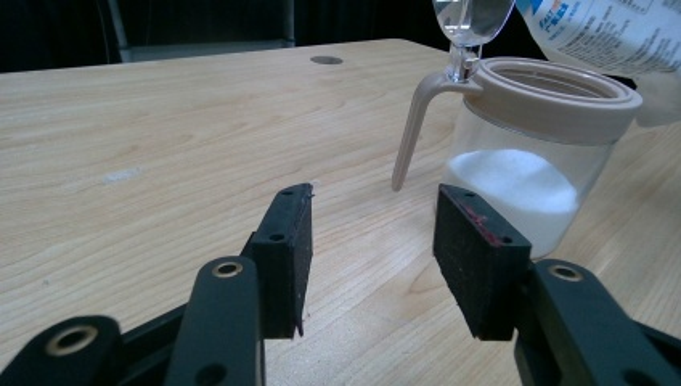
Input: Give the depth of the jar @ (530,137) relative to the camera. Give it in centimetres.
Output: 16.0cm.
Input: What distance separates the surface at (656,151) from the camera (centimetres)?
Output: 34.4cm.
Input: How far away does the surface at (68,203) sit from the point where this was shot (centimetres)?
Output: 21.0cm.
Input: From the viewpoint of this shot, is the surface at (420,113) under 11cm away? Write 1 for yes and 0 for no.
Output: 0
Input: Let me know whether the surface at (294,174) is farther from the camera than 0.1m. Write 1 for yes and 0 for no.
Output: 1
